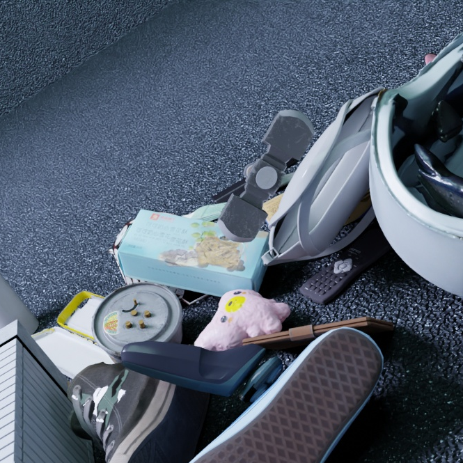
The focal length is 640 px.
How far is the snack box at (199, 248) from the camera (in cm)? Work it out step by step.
Edge pixels: (116, 245), (266, 267)
Actual span across the view ≈ 18.3 cm
Apparent span = sqrt((266 - 116)^2 + (267 - 245)^2) = 152 px
Depth = focal length * actual span / apparent span = 640 * 18.3 / 152 = 77.1 cm
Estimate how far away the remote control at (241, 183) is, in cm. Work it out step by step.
Edge pixels: (212, 197), (298, 162)
Actual span across the view ≈ 14.4 cm
Apparent span = sqrt((298 - 212)^2 + (197 - 162)^2) = 93 px
Depth = focal length * actual span / apparent span = 640 * 14.4 / 93 = 99.1 cm
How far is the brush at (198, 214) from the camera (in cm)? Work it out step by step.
Edge pixels: (123, 228), (220, 213)
Actual span across the view ≈ 15.6 cm
Apparent span = sqrt((220 - 123)^2 + (228 - 213)^2) = 98 px
Depth = focal length * actual span / apparent span = 640 * 15.6 / 98 = 101.9 cm
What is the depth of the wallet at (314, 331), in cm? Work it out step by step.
Edge pixels: (246, 344), (391, 322)
Actual span across the view ≈ 13.7 cm
Apparent span = sqrt((391 - 246)^2 + (344 - 322)^2) = 147 px
Depth = focal length * actual span / apparent span = 640 * 13.7 / 147 = 59.6 cm
